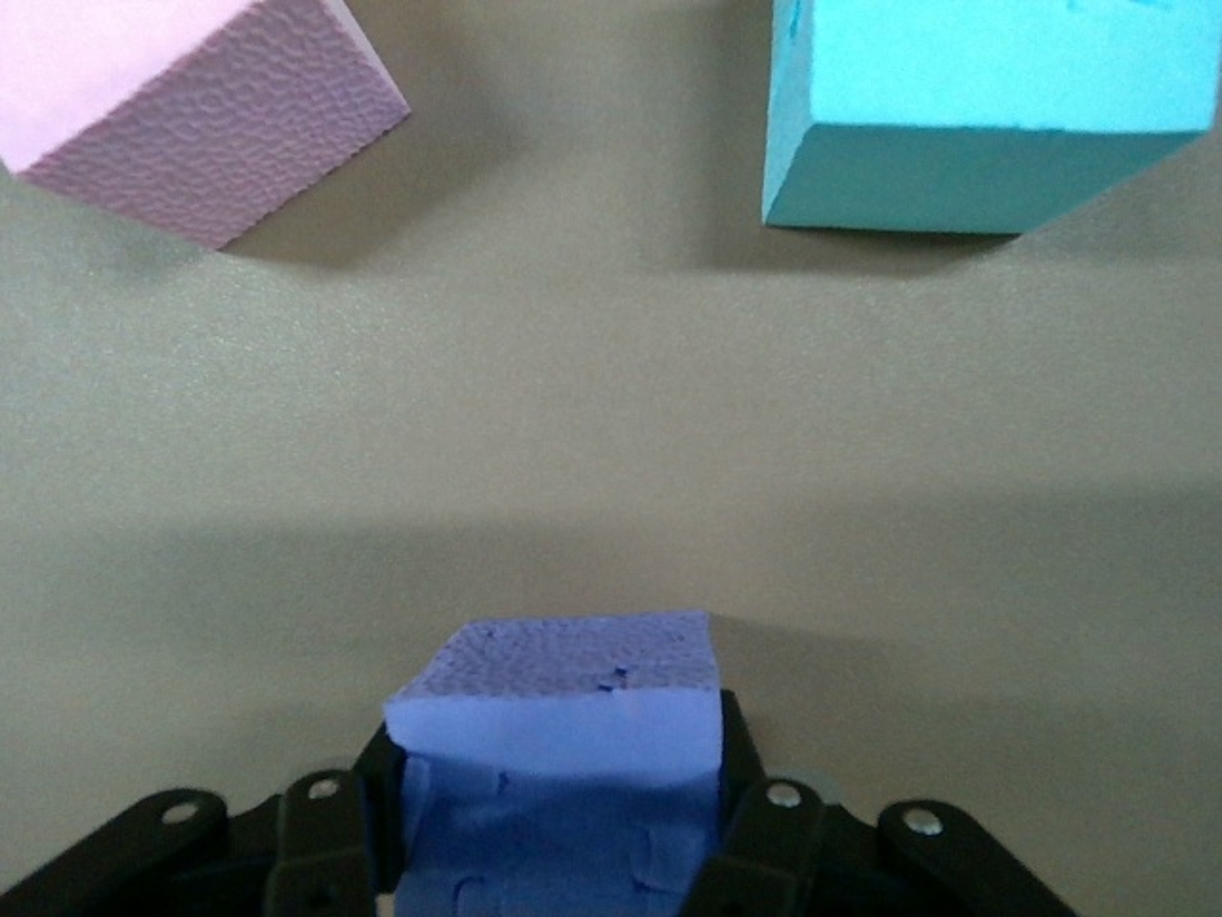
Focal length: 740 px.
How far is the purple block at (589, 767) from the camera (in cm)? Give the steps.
Physical size: about 5.3 cm
Edge pixels: (408, 777), (719, 761)
Size in pixels = sqrt((719 - 408)^2 + (777 - 761)^2) = 311 px
Distance = focal length * physical size / size in pixels = 740 * 5.3 / 311 = 12.6 cm
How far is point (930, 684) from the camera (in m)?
0.177
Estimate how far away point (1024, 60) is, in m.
0.112
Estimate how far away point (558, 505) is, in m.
0.180
